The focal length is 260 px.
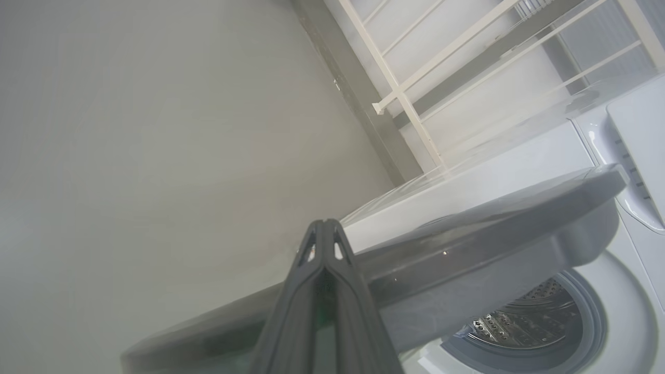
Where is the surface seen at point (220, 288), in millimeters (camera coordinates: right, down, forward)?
(-258, 245, 578)

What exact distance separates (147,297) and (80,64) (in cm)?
58.1

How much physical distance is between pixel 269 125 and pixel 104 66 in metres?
0.460

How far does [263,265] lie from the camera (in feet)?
2.191

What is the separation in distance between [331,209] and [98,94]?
0.711 metres

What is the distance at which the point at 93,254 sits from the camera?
45.7cm

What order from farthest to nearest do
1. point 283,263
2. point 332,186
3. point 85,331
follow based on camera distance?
point 332,186 > point 283,263 > point 85,331

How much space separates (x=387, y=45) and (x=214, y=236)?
1.021 m

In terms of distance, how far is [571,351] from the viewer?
439mm

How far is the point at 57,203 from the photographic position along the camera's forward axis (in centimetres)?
45.1

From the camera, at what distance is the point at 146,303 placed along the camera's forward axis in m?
0.479

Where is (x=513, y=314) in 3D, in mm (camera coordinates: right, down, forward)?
(385, 283, 531)

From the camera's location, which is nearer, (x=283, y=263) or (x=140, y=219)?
(x=140, y=219)

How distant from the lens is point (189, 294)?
53.3cm

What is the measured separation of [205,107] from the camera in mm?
752

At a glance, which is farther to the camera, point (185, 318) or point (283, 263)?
point (283, 263)

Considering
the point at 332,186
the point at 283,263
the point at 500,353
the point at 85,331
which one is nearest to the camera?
the point at 85,331

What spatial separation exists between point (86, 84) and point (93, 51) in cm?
11.3

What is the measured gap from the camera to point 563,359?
1.457ft

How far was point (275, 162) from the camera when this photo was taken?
83.7cm

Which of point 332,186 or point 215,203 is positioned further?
point 332,186

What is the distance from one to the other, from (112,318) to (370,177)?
3.026 ft

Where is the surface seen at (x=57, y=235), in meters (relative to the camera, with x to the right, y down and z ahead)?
(-0.499, 0.096, 0.433)
